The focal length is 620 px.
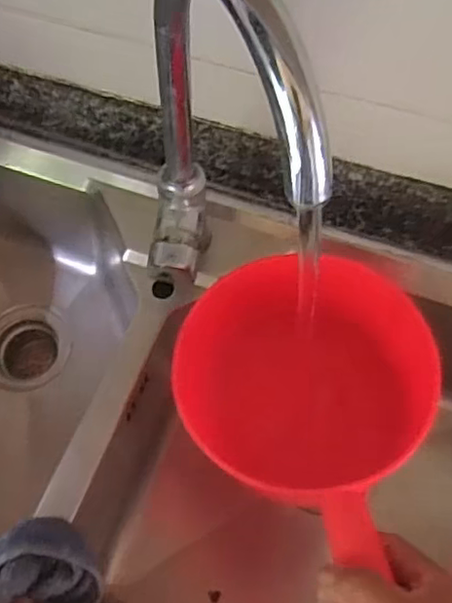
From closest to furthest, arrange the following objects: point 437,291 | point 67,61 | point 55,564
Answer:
1. point 55,564
2. point 437,291
3. point 67,61

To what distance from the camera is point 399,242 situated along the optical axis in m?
0.628

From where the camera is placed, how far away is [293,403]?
21.50 inches

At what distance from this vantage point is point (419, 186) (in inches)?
23.02

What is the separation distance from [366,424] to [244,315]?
0.143 meters

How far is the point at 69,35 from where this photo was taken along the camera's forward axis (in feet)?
2.274

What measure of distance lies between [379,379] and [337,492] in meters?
0.142

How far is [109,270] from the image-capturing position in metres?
0.727

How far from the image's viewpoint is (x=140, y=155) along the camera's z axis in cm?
66.0

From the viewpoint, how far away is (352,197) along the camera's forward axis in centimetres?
61.8

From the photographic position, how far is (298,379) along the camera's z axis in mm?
544

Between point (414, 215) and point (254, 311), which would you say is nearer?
point (254, 311)

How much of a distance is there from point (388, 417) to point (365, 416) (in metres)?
0.019

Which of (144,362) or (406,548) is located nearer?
(406,548)

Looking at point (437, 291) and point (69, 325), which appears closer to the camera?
point (437, 291)

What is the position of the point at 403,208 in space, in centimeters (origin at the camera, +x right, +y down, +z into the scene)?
(17.1, -8.9, 60.4)

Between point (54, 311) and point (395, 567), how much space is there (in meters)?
0.509

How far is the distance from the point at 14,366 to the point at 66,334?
0.275 feet

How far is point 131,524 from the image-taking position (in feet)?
2.111

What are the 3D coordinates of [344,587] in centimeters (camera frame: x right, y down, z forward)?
(6.8, 16.5, 36.3)

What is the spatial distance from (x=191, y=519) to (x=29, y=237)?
40.2cm

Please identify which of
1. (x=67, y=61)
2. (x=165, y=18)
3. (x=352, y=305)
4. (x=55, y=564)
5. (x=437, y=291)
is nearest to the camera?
(x=165, y=18)

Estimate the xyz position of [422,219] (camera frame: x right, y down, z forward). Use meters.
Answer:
(0.191, -0.080, 0.612)
